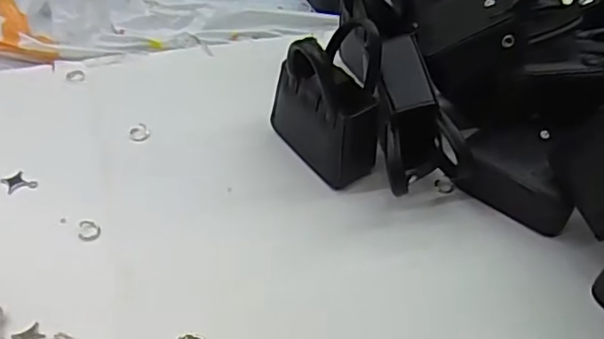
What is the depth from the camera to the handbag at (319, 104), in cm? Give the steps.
Edge pixels: (347, 21), (340, 189)
Physical span across the view: about 11.0 cm
Apparent span = sqrt((347 - 340)^2 + (189 - 21)^2) = 168 px
Focal length: about 610 px
Depth = focal length * physical span / apparent span = 610 * 11.0 / 168 = 39.9 cm
